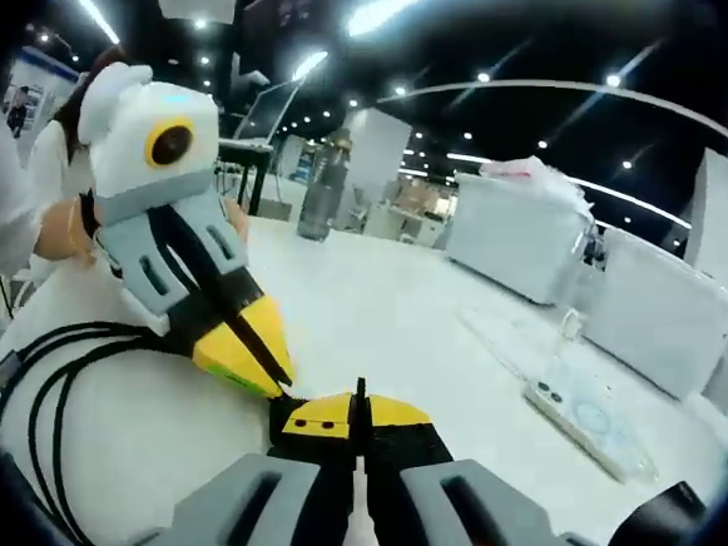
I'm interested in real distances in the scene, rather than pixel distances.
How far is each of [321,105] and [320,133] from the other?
2.339 ft

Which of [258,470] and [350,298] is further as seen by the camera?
[350,298]

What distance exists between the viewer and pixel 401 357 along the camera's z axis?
0.218 metres

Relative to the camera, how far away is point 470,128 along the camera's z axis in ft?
13.557

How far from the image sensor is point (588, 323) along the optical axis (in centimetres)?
41.6

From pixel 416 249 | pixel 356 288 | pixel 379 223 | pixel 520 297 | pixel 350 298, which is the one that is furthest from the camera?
pixel 379 223

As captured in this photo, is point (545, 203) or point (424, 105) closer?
point (545, 203)

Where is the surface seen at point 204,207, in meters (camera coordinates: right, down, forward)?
(-0.098, -0.040, 0.138)

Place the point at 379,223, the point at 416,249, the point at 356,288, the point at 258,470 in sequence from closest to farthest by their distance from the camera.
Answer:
1. the point at 258,470
2. the point at 356,288
3. the point at 416,249
4. the point at 379,223

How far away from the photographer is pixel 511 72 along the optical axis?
2084 mm

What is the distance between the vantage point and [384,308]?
30.7cm

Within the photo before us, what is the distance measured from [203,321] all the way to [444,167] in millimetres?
5587

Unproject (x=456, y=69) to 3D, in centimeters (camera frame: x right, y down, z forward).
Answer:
(121.3, -268.0, 256.5)

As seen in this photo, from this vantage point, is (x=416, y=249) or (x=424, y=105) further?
(x=424, y=105)

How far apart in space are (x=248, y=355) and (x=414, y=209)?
4.214 meters

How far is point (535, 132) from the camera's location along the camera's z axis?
3137 millimetres

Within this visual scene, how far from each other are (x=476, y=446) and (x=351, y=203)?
15.644 feet

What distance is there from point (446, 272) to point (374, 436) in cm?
58.1

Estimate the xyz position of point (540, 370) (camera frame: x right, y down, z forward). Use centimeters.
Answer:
(20.5, 11.5, 24.4)

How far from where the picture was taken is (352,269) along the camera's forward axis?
419mm

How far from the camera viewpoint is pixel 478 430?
0.146 m

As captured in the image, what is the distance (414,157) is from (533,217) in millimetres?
5168

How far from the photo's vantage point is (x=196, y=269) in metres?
0.126
